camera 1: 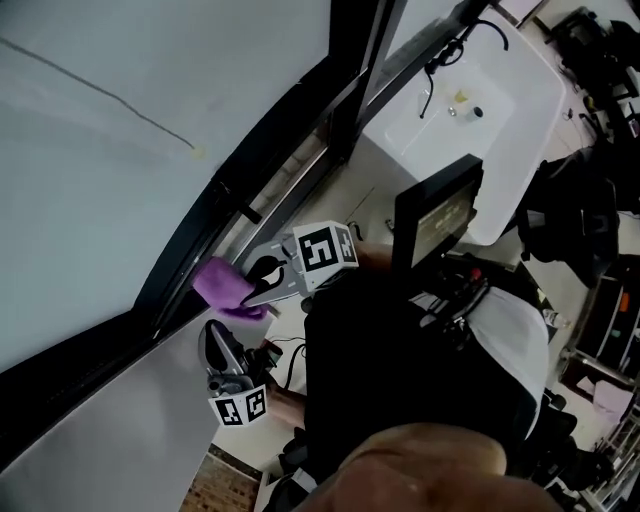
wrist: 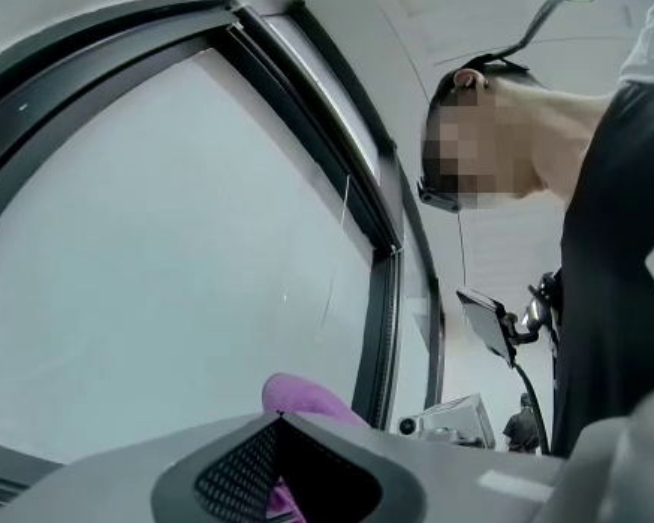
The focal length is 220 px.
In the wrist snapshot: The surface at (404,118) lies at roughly 1.22 m from the camera.
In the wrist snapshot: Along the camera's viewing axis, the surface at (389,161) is 1.21 m out.
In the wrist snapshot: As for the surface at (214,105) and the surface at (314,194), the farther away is the surface at (314,194).
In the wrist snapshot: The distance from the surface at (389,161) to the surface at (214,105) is 1.04 m.
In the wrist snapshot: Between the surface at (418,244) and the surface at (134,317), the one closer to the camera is the surface at (134,317).
